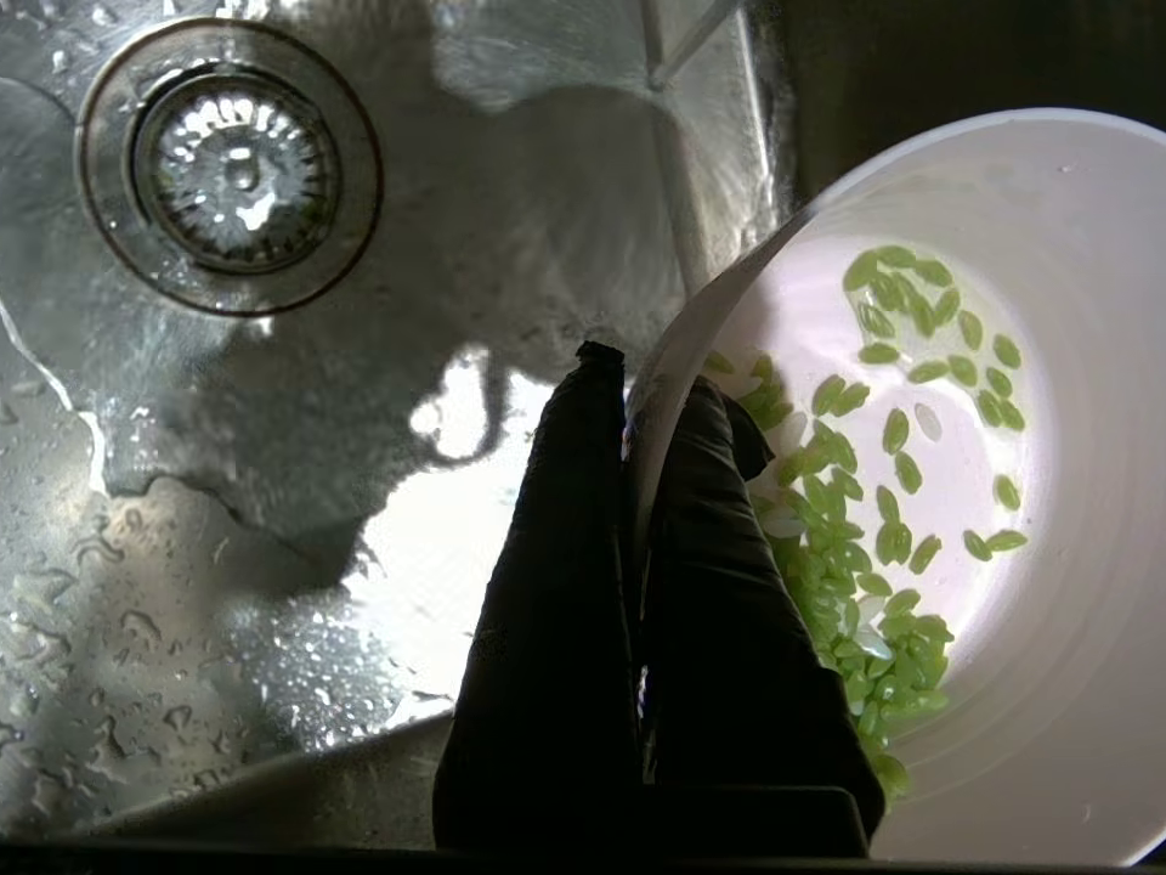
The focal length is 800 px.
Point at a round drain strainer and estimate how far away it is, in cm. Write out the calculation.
Pixel: (225, 135)
Opposite edges: (129, 266), (328, 67)
Size in the image = √((328 − 129)² + (266 − 67)²) = 281 px
Real size ≈ 11.0 cm
Depth = focal length × real size / size in the image = 800 × 11.0 / 281 = 31.3 cm
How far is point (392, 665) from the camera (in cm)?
37.2
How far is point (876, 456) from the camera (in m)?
0.16
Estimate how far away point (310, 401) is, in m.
0.34
